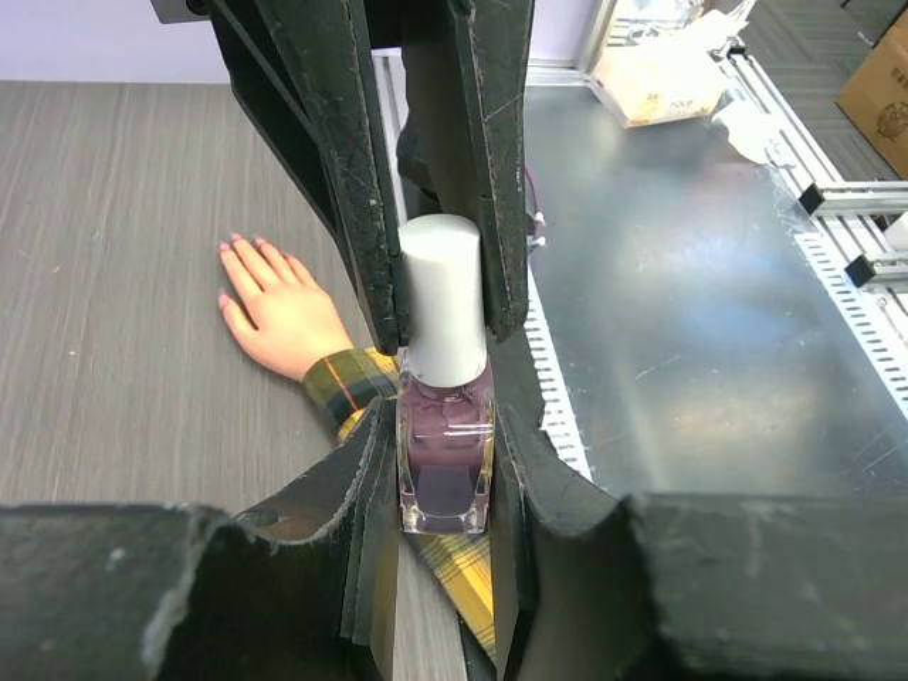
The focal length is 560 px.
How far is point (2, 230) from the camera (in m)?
0.516
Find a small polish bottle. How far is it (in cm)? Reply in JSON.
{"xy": [446, 400], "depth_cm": 11.1}
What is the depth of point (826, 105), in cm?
222.2
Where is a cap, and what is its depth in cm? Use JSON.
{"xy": [440, 244], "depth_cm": 9.5}
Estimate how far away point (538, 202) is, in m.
0.631
